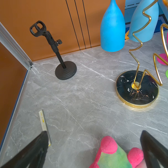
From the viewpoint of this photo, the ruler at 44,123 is 367 mm away.
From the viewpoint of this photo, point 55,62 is 565 mm away.
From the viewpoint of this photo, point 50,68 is 548 mm away.
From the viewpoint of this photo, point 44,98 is 442 mm away.
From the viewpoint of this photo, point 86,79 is 445 mm away.
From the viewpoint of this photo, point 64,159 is 295 mm away.
